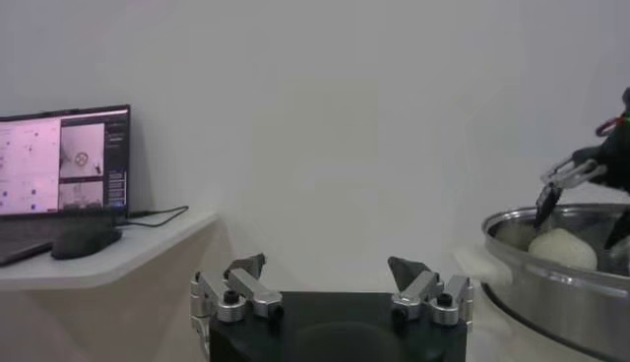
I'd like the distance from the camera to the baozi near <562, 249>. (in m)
Approximately 0.410 m.

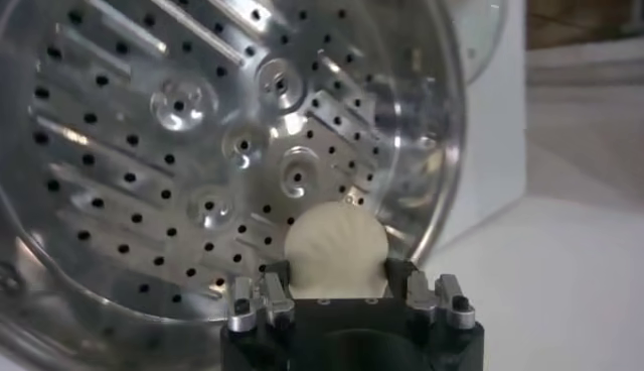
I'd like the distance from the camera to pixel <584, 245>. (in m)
Approximately 0.541 m.

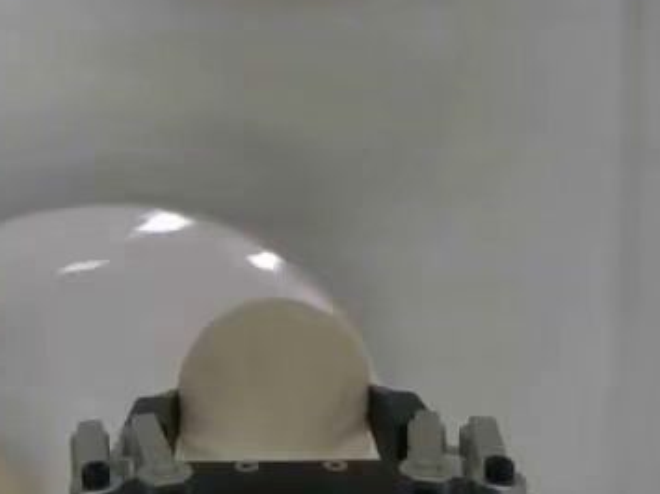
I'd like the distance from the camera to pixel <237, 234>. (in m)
Approximately 0.308 m.

